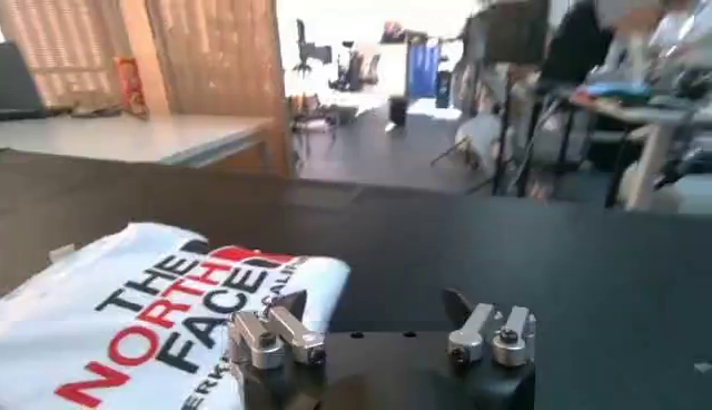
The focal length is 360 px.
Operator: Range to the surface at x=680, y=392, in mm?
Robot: 217 mm
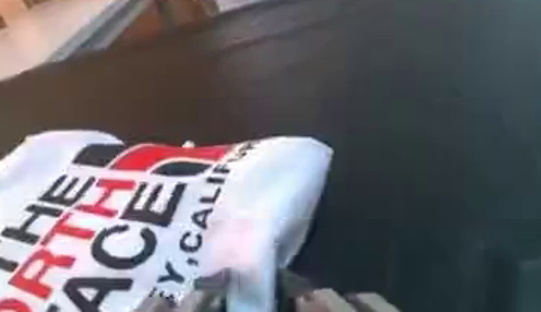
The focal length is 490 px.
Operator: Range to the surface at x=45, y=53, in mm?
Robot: 815 mm
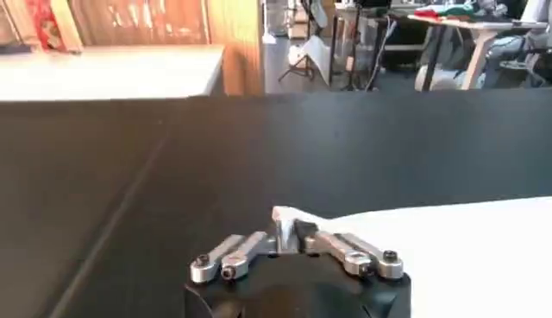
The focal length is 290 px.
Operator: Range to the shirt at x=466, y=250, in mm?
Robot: 222 mm
